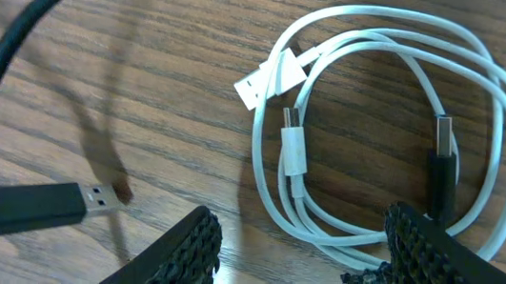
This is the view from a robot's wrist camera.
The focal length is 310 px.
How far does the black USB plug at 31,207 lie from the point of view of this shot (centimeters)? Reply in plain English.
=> 8.4 centimeters from the camera.
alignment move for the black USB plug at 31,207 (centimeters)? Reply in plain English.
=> Translate 7.3 centimeters to the left and 1.2 centimeters up.
